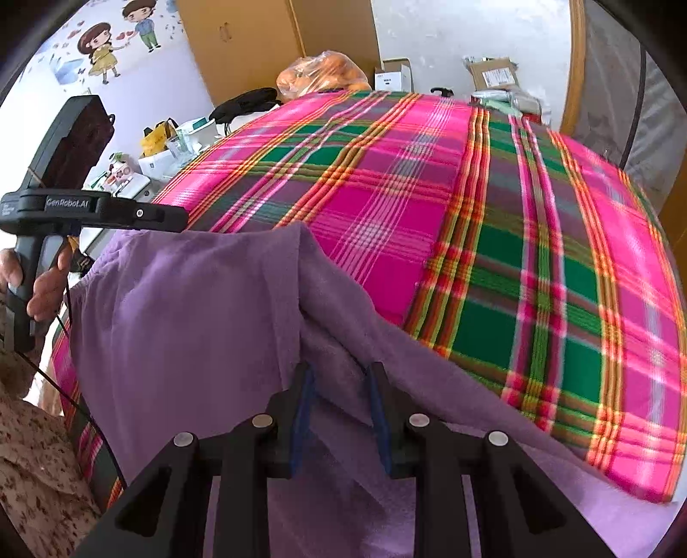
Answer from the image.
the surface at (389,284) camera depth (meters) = 0.178
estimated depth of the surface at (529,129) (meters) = 0.321
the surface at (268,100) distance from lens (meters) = 0.669
